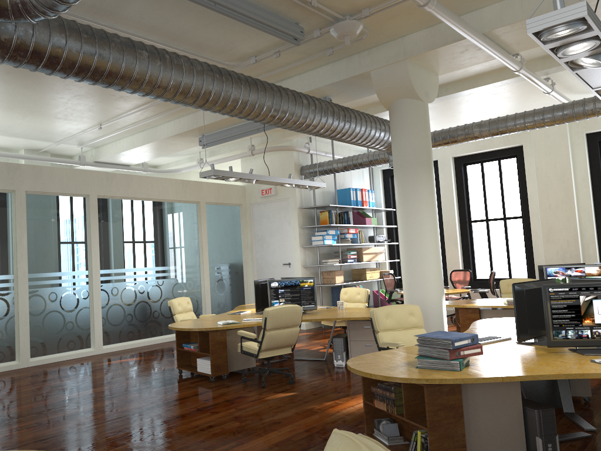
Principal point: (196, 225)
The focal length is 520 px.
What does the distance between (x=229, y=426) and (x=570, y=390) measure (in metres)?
3.38

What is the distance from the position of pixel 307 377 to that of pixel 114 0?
17.2 feet

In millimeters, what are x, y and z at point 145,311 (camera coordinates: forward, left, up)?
(10748, 1059, -1776)

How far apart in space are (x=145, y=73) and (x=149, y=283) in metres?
6.48

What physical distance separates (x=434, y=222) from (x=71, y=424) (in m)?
5.22

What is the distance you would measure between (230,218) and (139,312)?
3508mm

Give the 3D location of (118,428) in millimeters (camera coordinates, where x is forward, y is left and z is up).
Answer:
(5193, 775, -2029)

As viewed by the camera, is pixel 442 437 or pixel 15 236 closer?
pixel 442 437

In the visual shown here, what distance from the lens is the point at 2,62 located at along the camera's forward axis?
4.28m

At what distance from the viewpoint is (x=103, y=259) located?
10.2 meters

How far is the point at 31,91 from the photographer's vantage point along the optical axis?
819 centimetres

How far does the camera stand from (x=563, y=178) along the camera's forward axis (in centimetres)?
1112

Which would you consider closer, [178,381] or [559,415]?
[559,415]

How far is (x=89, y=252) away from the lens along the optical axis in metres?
9.94

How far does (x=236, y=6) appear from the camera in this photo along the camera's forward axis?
5482 millimetres

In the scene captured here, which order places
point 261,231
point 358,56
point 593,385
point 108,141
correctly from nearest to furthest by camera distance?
point 593,385
point 358,56
point 108,141
point 261,231

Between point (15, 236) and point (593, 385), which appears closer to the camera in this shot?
point (593, 385)

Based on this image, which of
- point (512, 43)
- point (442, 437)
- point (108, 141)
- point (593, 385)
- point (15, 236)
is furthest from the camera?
point (108, 141)

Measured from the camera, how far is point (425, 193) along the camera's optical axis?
6992mm

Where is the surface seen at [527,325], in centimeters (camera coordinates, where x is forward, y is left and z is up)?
(450, -286, -86)

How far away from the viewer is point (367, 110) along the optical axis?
10111 mm

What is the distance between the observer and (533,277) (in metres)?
11.9

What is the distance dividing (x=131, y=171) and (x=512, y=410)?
458 inches
